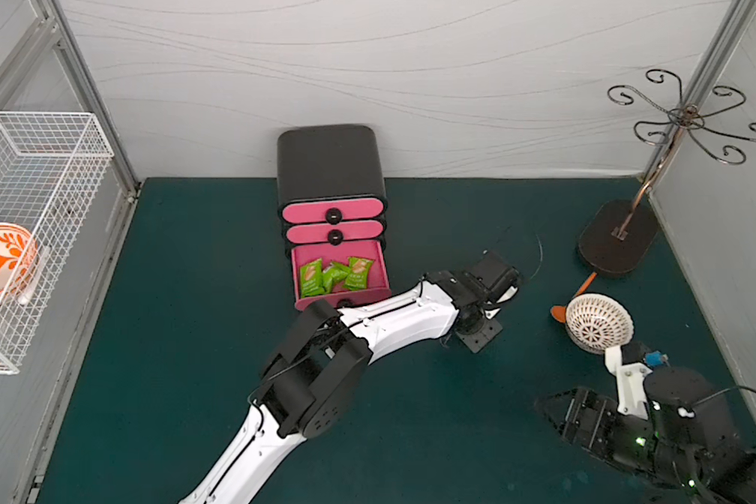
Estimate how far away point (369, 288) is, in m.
1.04
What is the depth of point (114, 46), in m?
1.01
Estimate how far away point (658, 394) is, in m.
0.55
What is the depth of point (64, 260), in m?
0.70
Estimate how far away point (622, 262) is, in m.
1.08
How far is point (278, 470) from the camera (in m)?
0.65
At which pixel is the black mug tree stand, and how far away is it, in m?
(619, 235), 1.122 m
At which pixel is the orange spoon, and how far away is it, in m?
(558, 311), 1.011 m
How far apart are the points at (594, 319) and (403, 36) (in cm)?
62.5
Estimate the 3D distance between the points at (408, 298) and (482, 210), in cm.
52.2
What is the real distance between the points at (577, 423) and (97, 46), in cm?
100.8
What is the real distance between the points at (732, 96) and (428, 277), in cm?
62.7
